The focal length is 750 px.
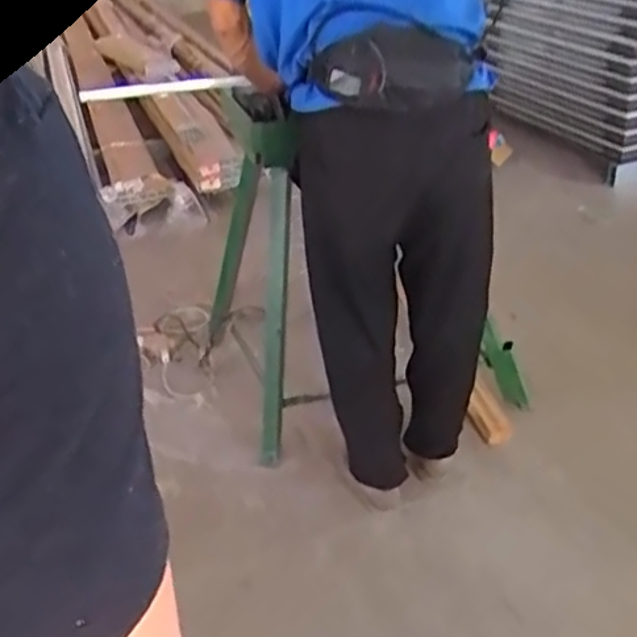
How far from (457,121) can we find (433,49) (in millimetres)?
119

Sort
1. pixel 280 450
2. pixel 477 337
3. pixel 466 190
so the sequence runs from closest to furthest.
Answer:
pixel 466 190 < pixel 477 337 < pixel 280 450

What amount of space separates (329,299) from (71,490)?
49.67 inches

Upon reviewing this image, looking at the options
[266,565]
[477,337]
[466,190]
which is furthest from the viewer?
[266,565]

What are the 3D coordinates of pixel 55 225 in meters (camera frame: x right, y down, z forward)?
(-0.078, -0.027, 0.223)

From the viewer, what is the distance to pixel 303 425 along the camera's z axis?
205.5 cm

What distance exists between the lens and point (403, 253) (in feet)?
4.742

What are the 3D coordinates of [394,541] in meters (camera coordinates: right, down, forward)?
(0.177, 0.522, 1.743)

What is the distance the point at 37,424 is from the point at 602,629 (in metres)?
1.584

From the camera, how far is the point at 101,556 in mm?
283

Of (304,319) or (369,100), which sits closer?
(369,100)

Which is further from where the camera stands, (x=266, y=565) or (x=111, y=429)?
(x=266, y=565)

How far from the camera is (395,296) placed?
152.9cm

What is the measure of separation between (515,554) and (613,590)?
0.722 feet

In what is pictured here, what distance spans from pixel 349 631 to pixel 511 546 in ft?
1.410

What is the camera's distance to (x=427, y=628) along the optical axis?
61.91 inches

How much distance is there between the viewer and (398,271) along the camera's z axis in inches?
58.93

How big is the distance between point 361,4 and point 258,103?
22.83 inches

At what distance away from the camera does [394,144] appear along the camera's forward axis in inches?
50.16

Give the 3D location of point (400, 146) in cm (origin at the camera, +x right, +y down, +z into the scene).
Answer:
(14.0, -29.3, 127.9)

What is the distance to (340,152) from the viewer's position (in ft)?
4.239

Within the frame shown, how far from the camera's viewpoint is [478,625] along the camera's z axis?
155.5cm
